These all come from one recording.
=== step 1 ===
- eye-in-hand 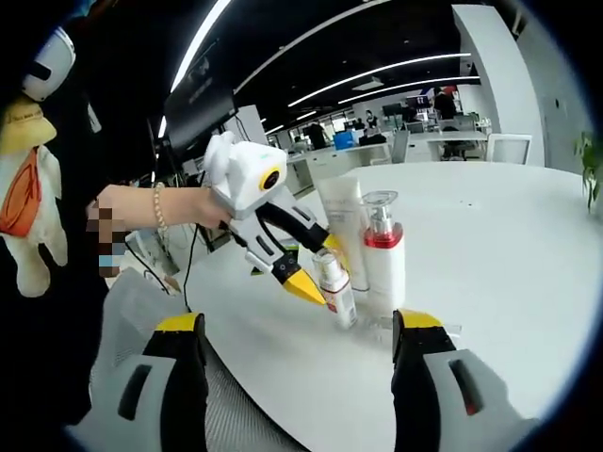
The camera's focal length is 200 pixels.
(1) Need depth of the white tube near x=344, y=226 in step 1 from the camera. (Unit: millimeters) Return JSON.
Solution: {"value_mm": 232}
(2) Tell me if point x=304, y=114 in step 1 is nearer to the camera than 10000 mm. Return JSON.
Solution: {"value": true}
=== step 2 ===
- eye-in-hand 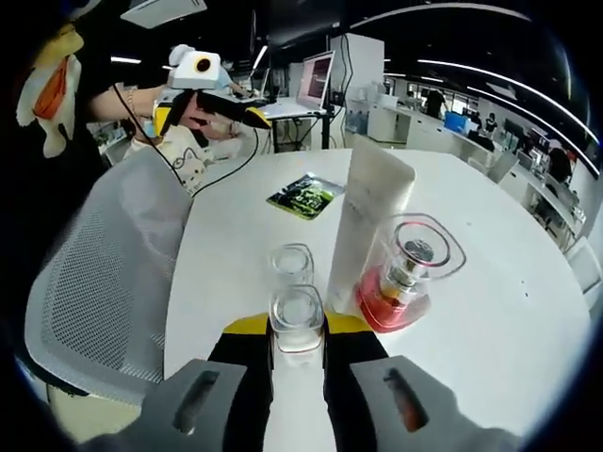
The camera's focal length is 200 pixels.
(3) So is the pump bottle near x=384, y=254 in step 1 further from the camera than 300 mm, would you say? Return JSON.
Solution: {"value": false}
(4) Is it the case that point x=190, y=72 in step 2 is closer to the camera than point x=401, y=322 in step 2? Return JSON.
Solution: {"value": false}
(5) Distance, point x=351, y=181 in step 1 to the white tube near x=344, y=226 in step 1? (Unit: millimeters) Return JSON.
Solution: {"value_mm": 57}
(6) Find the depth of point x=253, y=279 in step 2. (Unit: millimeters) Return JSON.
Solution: {"value_mm": 254}
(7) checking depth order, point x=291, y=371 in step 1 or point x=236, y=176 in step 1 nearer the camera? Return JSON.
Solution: {"value": "point x=236, y=176 in step 1"}
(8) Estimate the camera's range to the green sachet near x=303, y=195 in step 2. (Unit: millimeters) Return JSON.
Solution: {"value_mm": 414}
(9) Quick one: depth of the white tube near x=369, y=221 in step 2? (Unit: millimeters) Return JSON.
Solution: {"value_mm": 111}
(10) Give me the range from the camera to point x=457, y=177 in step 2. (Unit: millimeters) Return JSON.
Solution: {"value_mm": 549}
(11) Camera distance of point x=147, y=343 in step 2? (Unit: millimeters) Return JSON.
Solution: {"value_mm": 165}
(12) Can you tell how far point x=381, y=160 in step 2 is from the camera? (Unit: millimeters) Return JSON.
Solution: {"value_mm": 96}
